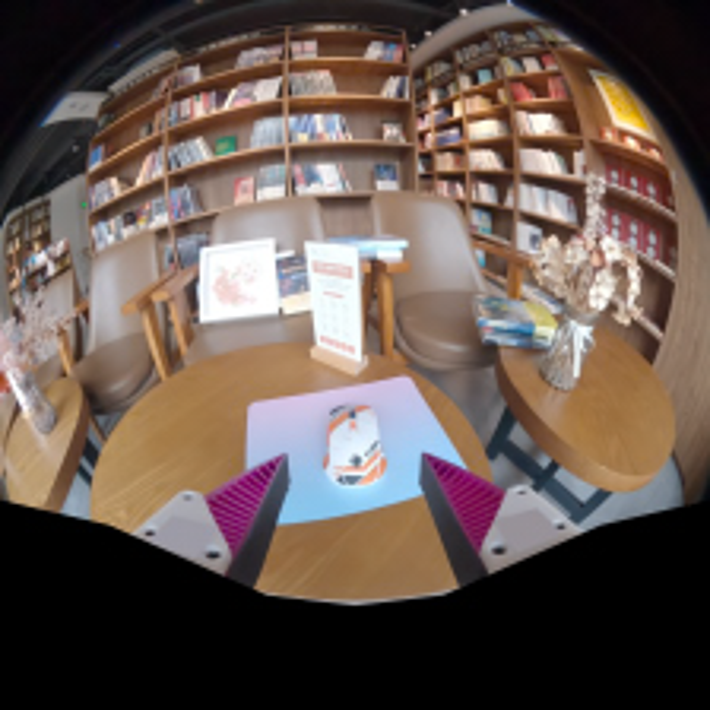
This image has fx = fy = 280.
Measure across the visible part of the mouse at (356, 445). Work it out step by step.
Actual size ≈ 5.7 cm
Edges: (328, 445), (378, 445)
Apparent size = 378 − 328 = 50 px
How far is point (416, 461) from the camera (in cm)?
31.5
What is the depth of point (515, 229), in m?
1.887
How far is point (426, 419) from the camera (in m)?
0.371
